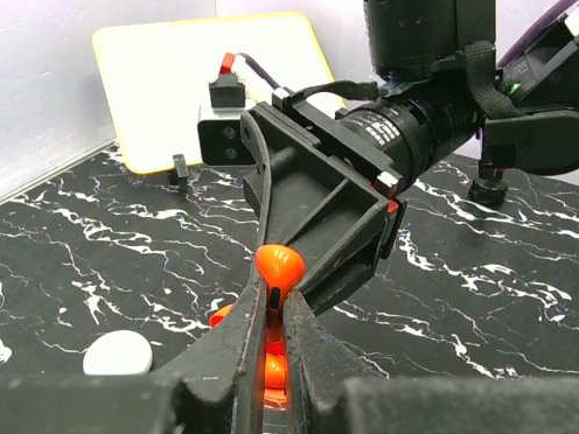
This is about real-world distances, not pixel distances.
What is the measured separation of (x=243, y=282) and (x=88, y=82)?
1.275ft

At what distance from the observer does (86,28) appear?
59.4 centimetres

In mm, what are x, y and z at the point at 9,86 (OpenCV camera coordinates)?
(-323, -150, 526)

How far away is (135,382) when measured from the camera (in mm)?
37

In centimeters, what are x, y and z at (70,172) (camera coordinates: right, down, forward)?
(-27.7, -5.7, 57.4)

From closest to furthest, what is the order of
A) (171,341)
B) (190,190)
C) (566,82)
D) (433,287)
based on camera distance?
(566,82), (171,341), (433,287), (190,190)

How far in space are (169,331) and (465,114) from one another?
0.274 m

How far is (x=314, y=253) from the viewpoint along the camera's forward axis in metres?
0.215

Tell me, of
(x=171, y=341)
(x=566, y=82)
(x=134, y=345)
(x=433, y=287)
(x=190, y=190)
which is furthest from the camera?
(x=190, y=190)

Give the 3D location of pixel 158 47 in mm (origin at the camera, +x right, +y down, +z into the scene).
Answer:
(-168, -216, 591)

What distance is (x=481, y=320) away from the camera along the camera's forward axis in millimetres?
392

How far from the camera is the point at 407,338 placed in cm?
37.3

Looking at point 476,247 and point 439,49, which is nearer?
point 439,49

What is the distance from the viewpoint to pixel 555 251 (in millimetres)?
471

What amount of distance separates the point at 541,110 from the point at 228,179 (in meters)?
0.380

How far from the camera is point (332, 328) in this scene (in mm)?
380

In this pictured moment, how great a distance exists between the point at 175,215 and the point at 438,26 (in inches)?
13.48

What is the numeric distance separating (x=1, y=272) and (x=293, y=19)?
1.645 feet

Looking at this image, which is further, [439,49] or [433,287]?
[433,287]

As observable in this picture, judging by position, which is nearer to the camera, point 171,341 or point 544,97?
point 544,97

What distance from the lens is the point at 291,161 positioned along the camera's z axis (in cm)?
24.4

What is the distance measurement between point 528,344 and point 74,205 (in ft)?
1.572

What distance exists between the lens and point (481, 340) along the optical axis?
374 millimetres
